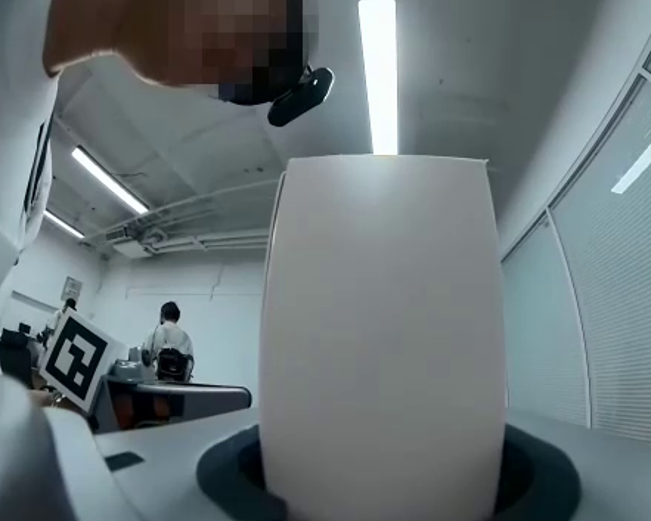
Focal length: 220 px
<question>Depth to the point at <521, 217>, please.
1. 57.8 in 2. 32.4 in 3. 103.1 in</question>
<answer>1</answer>
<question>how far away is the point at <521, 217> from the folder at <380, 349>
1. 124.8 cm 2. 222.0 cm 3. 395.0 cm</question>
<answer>2</answer>
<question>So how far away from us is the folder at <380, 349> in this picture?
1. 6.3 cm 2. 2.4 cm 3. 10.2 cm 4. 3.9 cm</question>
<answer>1</answer>
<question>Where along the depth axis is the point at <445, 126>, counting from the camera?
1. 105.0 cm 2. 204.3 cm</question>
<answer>2</answer>
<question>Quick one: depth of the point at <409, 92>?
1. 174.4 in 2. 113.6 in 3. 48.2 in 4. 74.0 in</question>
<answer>4</answer>
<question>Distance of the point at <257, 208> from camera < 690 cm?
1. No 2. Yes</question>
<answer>2</answer>
